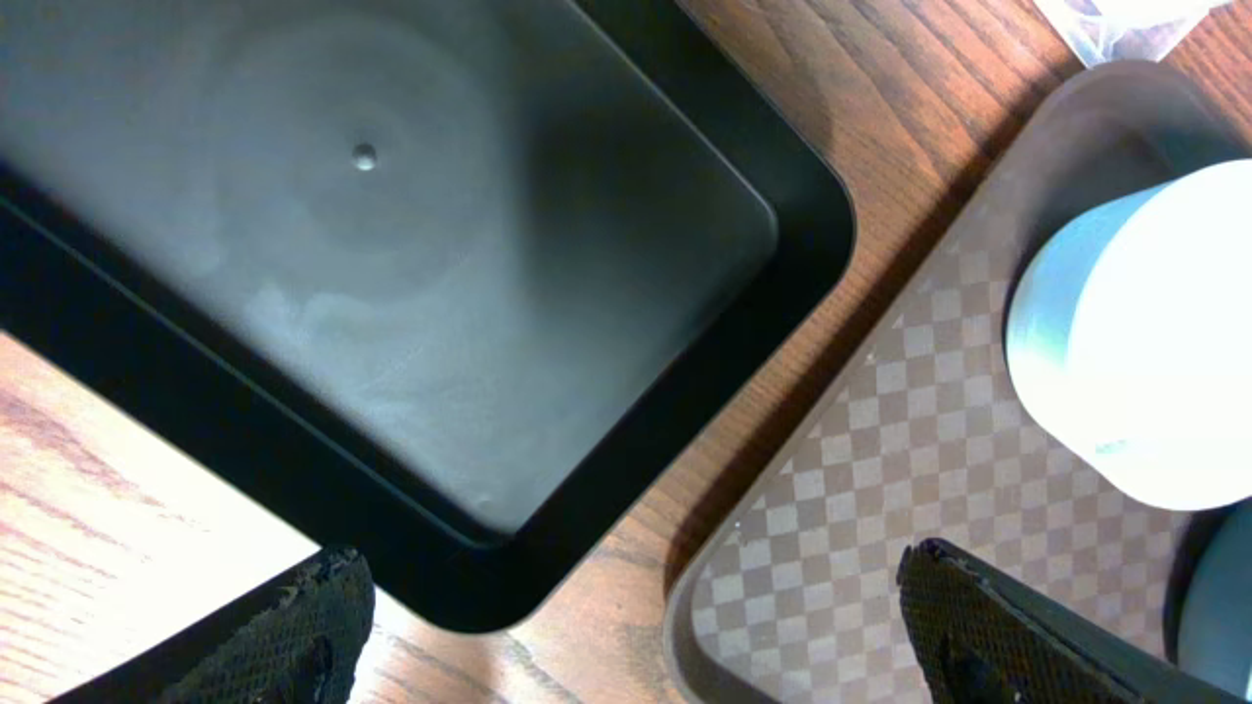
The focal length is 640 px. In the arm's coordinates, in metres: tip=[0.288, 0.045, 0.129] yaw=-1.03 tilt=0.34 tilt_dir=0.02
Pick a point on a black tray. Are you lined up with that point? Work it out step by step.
Black tray: at (92, 306)
Where the gripper would land: (561, 384)
Offset right in the picture ~ -0.144 m
Offset up in the picture ~ 0.030 m
Picture right, in the arm's axes = (cos(yaw), sin(yaw)) = (cos(-1.03), sin(-1.03)) = (0.515, -0.857)
Picture up, in the arm's axes = (-sin(yaw), cos(yaw)) = (0.857, 0.515)
Move = offset right * picture right + offset up * picture up = -0.144 * (0.515, -0.857) + 0.030 * (0.857, 0.515) = (-0.048, 0.139) m
New position = tip + move = (0.288, 0.045) + (-0.048, 0.139) = (0.240, 0.184) m
Distance to move = sqrt((-0.048)**2 + 0.139**2) = 0.147 m
Lined up (within 0.02 m)? 0.147 >= 0.02, so no
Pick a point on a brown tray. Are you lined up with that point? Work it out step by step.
Brown tray: at (920, 458)
Where the gripper would land: (561, 384)
Offset right in the picture ~ 0.144 m
Offset up in the picture ~ -0.034 m
Picture right, in the arm's axes = (cos(yaw), sin(yaw)) = (cos(-1.03), sin(-1.03)) = (0.515, -0.857)
Picture up, in the arm's axes = (-sin(yaw), cos(yaw)) = (0.857, 0.515)
Move = offset right * picture right + offset up * picture up = 0.144 * (0.515, -0.857) + (-0.034) * (0.857, 0.515) = (0.045, -0.141) m
New position = tip + move = (0.288, 0.045) + (0.045, -0.141) = (0.333, -0.096) m
Distance to move = sqrt(0.045**2 + (-0.141)**2) = 0.148 m
Lined up (within 0.02 m)? 0.148 >= 0.02, so no
